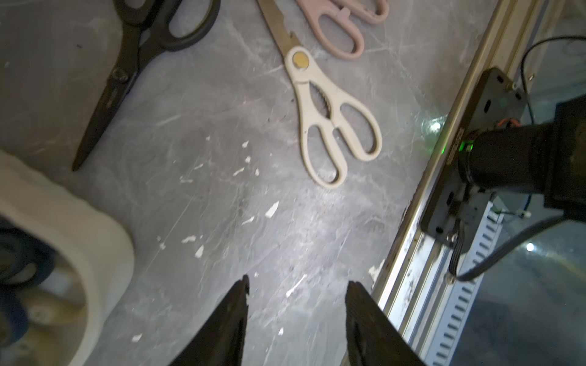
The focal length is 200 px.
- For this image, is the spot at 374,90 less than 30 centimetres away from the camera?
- yes
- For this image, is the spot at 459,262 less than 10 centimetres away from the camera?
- no
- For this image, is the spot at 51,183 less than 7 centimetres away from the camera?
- no
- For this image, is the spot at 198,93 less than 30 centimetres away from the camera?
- yes
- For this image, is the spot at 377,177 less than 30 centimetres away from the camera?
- yes
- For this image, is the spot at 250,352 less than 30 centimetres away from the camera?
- yes
